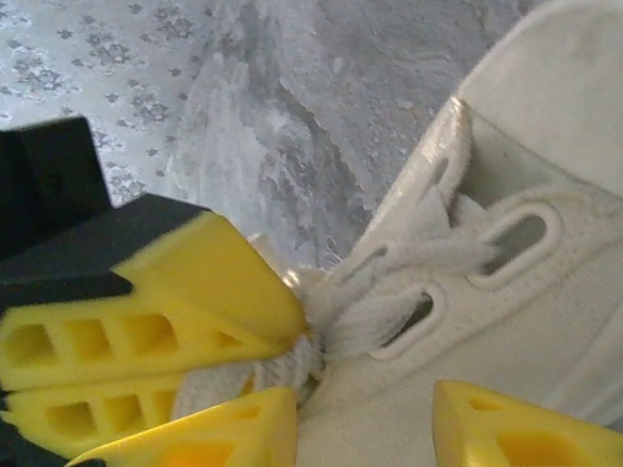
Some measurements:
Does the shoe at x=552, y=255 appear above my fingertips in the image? Yes.
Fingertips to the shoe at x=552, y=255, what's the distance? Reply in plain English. 1.9 in.
